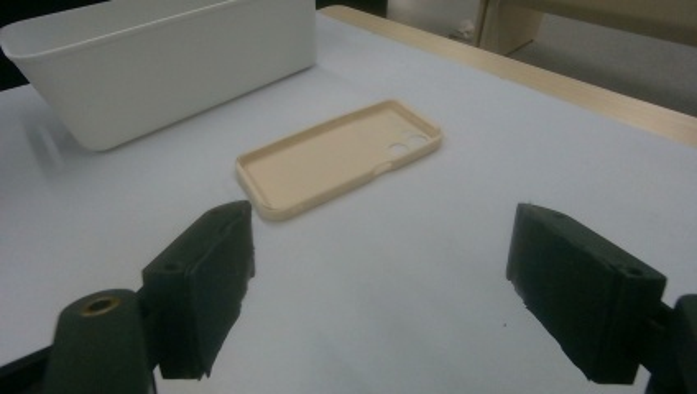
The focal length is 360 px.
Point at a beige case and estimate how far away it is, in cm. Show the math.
Location: (342, 155)
Opposite edges: (247, 194), (429, 121)
Span in the image = √((429 - 247)² + (194 - 121)²) = 196 px
Real span ≈ 17.2 cm
Depth = focal length × real span / span in the image = 360 × 17.2 / 196 = 31.6 cm
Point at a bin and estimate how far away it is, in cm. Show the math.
Location: (163, 56)
Opposite edges: (39, 90), (315, 28)
Span in the image = √((315 - 39)² + (90 - 28)²) = 283 px
Real span ≈ 25.7 cm
Depth = focal length × real span / span in the image = 360 × 25.7 / 283 = 32.7 cm
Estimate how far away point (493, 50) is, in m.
1.869
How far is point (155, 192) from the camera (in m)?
0.287
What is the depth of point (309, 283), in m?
0.222
